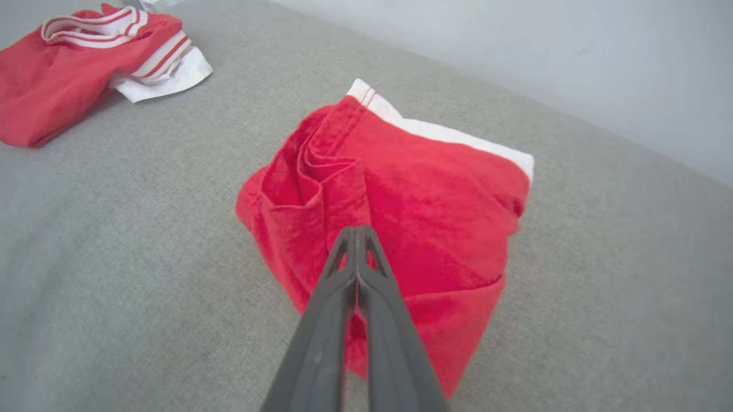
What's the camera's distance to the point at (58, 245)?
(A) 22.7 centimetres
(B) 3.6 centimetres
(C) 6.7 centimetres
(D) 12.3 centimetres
A
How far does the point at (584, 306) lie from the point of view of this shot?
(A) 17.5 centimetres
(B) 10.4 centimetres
A
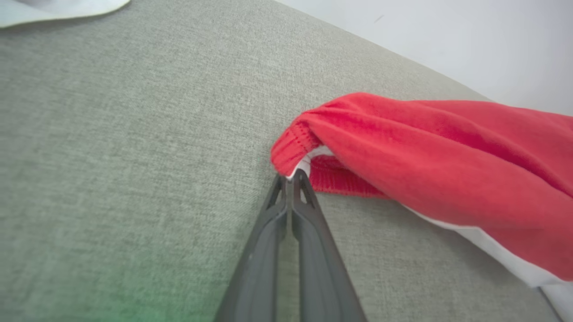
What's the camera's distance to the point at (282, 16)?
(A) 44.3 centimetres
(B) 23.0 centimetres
B
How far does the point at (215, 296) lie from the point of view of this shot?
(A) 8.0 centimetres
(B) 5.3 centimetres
A
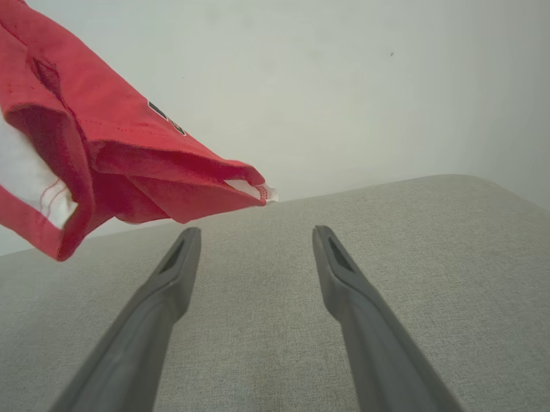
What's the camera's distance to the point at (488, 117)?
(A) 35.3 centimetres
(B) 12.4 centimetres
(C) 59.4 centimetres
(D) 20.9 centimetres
C
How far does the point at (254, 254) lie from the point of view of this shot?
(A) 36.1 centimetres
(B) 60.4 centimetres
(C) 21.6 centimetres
A
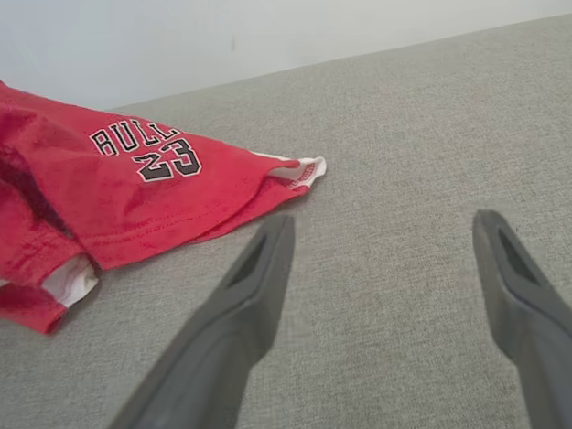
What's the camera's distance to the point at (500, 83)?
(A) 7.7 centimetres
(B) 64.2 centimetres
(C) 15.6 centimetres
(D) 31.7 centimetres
D
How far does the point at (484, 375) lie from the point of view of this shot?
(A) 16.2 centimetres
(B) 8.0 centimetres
A
